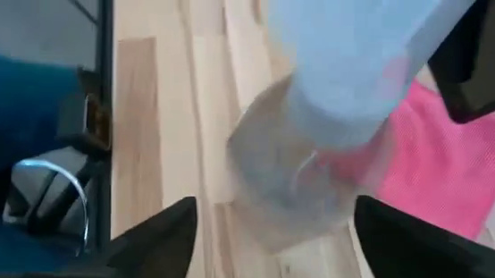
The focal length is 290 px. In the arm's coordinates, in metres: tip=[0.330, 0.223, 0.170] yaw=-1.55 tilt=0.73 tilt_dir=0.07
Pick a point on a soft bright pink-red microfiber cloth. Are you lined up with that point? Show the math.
Soft bright pink-red microfiber cloth: at (448, 158)
Spot straight below the gripper: (270, 249)
Gap right in the image ≈ 0.182 m
Gap up in the image ≈ 0.086 m
Image right, in the arm's axes = (cos(yaw), sin(yaw)) = (cos(-1.55), sin(-1.55)) = (0.021, -1.000)
Image up, in the arm's axes = (-sin(yaw), cos(yaw)) = (1.000, 0.021)
Move = gap right × image right + gap up × image up = 0.182 × (0.021, -1.000) + 0.086 × (1.000, 0.021) = (0.090, -0.180) m
Target = tip + move = (0.330, 0.223) + (0.090, -0.180) = (0.420, 0.043) m
Length of the move = √(0.090² + (-0.180)²) = 0.201 m
Lined up (within 0.02 m)? 0.201 ≥ 0.02, so no
